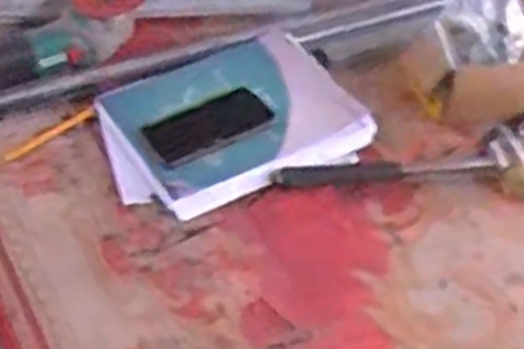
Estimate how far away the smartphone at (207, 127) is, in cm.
108.0
